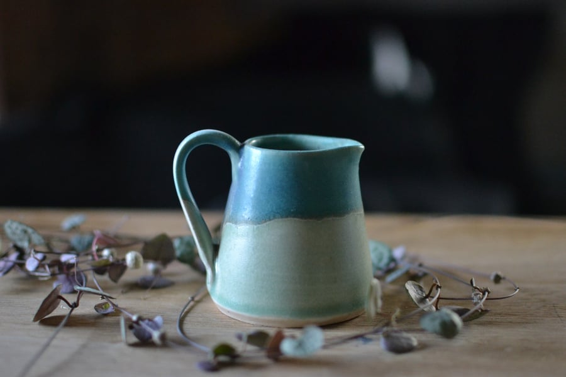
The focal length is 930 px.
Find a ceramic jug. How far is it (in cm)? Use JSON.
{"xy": [284, 229], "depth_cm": 42.1}
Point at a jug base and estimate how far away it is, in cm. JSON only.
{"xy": [288, 320], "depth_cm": 42.1}
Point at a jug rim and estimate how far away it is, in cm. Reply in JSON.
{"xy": [300, 143], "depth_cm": 46.9}
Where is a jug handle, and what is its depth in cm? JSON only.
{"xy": [188, 196], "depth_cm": 44.3}
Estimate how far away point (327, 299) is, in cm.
42.3
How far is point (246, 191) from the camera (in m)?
0.433
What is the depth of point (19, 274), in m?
0.513
